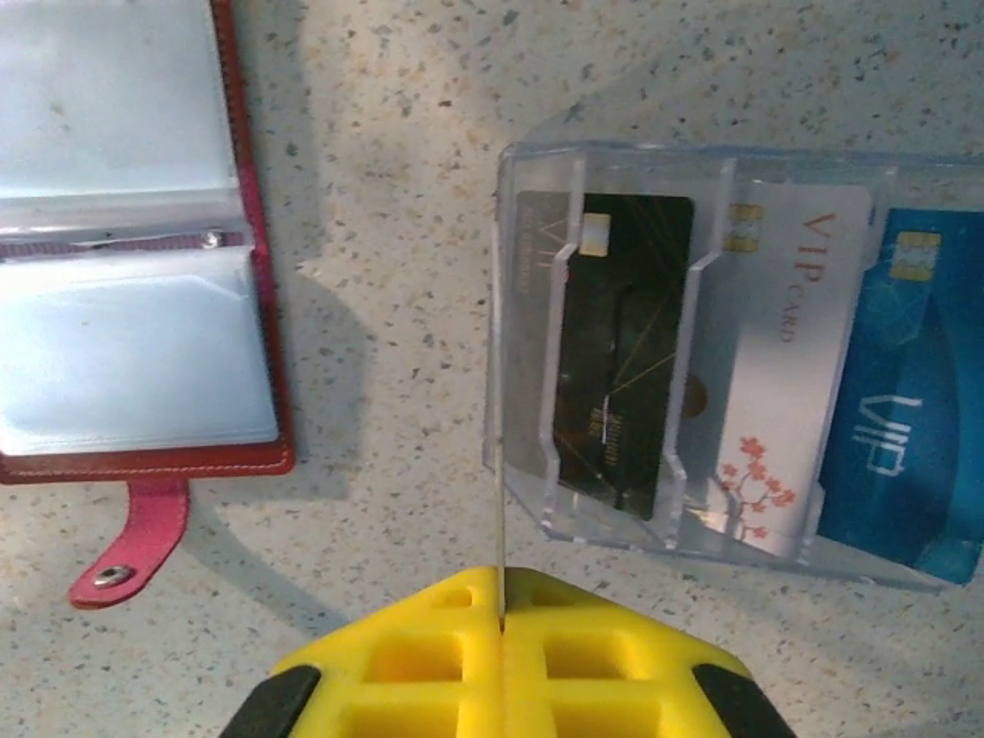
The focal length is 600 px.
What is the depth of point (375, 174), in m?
0.182
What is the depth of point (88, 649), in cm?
23.0
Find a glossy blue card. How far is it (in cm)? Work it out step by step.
Location: (903, 462)
Edges: (900, 561), (910, 209)
Size in pixels = sqrt((910 - 900)^2 + (561 - 209)^2) = 352 px
True size: about 8.6 cm
Distance = focal length * true size / size in pixels = 600 * 8.6 / 352 = 14.7 cm
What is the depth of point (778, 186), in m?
0.139
